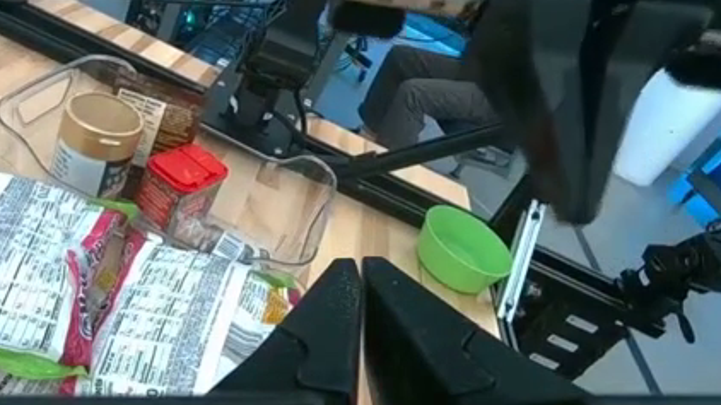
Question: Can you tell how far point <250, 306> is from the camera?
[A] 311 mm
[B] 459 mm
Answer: A

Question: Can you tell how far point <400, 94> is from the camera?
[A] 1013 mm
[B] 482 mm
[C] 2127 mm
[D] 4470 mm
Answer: C

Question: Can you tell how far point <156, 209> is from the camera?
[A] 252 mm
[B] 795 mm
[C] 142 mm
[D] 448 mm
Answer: D

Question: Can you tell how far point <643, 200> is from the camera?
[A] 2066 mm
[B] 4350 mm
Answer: B

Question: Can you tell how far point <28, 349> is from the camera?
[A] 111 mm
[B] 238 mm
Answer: B

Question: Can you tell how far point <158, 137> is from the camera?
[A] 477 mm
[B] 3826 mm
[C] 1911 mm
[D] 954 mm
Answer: A

